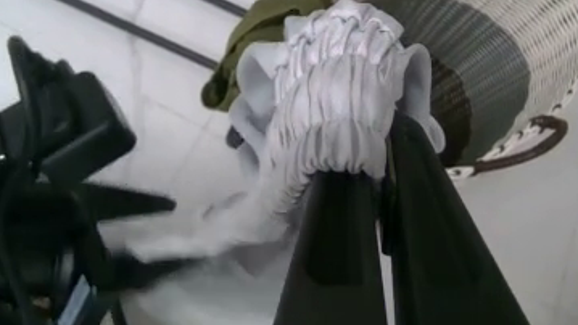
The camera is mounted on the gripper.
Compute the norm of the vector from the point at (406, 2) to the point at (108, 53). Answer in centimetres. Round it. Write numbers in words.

sixty centimetres

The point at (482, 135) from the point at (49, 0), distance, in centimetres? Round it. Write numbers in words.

eighty-nine centimetres

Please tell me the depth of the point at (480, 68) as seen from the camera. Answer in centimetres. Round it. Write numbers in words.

ninety-five centimetres

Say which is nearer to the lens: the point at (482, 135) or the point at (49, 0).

the point at (482, 135)

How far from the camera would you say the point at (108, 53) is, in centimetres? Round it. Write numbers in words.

one hundred six centimetres

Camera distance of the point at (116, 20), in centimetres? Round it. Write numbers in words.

one hundred eight centimetres

